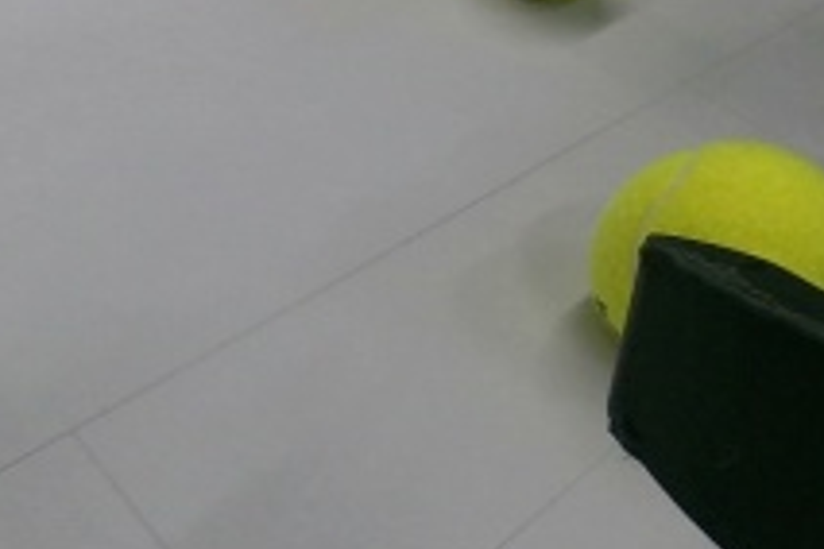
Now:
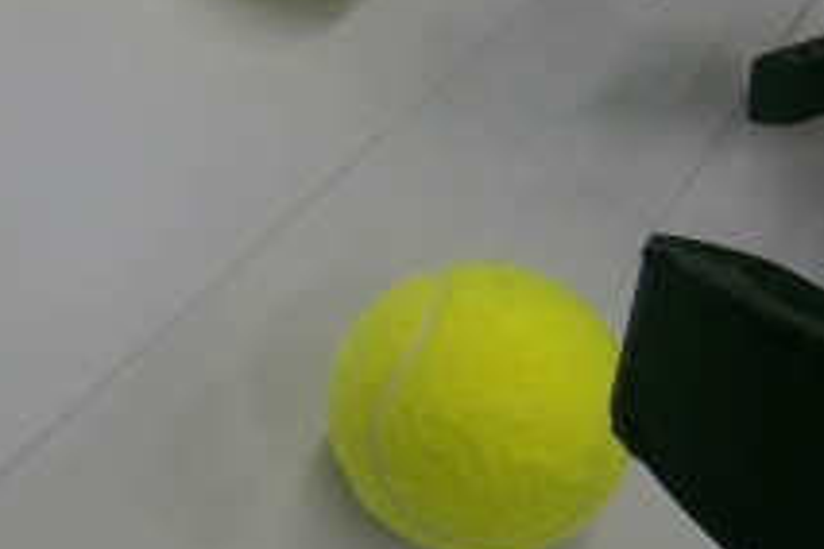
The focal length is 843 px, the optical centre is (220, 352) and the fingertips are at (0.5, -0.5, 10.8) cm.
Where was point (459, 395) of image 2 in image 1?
[710, 210]
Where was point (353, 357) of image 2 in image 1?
[619, 203]
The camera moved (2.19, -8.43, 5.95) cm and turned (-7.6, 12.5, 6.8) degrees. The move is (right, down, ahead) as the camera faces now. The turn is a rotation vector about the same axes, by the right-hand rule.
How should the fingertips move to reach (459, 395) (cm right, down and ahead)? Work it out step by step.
Match in image 1: (710, 210)
Lens distortion: small
Corrected for the turn = (710, 210) rotated by (7.6, -12.5, -6.8) degrees = (476, 67)
Disparity in y = 67 - 395 = -328 px
Pixels from centre = 67 - 352 = -285 px
Depth = (focal length * move down - pixels from centre * move ahead) / disparity = (843 * (-8.43) - (-285) * 5.95) / (-328) = (-7106.49 - (-1695.75)) / (-328) = -5410.74 / (-328) = 16.5 cm
Right of the camera = (x - centre x) * depth / focal length = (459 - 220) * 16.5 / 843 = 4.7 cm
Down from the camera = (y - centre y) * depth / focal length = (395 - 352) * 16.5 / 843 = 0.8 cm
From the fingertips = (right, down, depth) - fingertips = (4.7, 0.8, 16.5) - (0.5, -0.5, 10.8) = (4.2, 1.3, 5.7) cm
Would the fingertips close on that exact spot? no
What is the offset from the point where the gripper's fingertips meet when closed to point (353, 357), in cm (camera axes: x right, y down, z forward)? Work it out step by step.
Match in image 1: (619, 203)
Lens distortion: small
Corrected for the turn = (619, 203) rotated by (7.6, -12.5, -6.8) degrees = (396, 65)
Disparity in y = 65 - 357 = -292 px
Pixels from centre = 65 - 352 = -287 px
Depth = (focal length * move down - pixels from centre * move ahead) / disparity = (843 * (-8.43) - (-287) * 5.95) / (-292) = (-7106.49 - (-1707.65)) / (-292) = -5398.84 / (-292) = 18.5 cm
Right of the camera = (x - centre x) * depth / focal length = (353 - 220) * 18.5 / 843 = 2.9 cm
Down from the camera = (y - centre y) * depth / focal length = (357 - 352) * 18.5 / 843 = 0.1 cm
From the fingertips = (right, down, depth) - fingertips = (2.9, 0.1, 18.5) - (0.5, -0.5, 10.8) = (2.4, 0.6, 7.7) cm
Would the fingertips close on that exact spot? no
